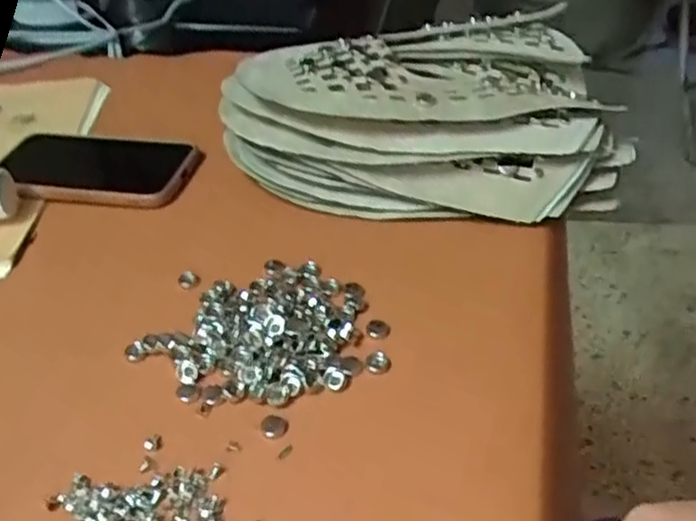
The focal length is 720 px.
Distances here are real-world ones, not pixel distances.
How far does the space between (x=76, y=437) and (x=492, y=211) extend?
270 mm

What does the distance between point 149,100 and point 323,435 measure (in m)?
0.54

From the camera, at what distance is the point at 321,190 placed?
478 mm

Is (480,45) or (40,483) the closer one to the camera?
(40,483)

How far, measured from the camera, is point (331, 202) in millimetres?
478

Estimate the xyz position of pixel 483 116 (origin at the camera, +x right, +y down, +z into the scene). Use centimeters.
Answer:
(8.7, -9.2, 45.7)

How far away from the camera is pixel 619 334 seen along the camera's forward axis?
159.9cm

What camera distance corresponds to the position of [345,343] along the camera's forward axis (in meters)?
0.38

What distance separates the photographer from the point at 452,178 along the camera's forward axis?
457 mm

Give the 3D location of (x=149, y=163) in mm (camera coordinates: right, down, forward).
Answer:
(-152, -74, 553)

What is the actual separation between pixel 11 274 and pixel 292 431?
0.23 m

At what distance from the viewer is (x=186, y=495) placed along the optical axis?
1.052ft

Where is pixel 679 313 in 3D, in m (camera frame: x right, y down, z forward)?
(0.756, 0.121, 1.632)

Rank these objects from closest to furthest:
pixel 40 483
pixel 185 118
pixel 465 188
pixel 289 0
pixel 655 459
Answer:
pixel 40 483 → pixel 465 188 → pixel 185 118 → pixel 289 0 → pixel 655 459

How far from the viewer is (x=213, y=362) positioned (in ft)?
1.24

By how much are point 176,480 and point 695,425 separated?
1224 millimetres

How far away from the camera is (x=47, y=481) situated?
1.104 feet

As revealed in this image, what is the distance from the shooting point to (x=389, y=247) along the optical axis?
18.85 inches

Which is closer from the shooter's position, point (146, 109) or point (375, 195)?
point (375, 195)

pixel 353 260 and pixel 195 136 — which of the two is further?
pixel 195 136

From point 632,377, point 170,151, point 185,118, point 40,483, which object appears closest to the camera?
point 40,483

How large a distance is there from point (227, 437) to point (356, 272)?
17.9cm

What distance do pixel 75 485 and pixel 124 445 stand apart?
0.092ft
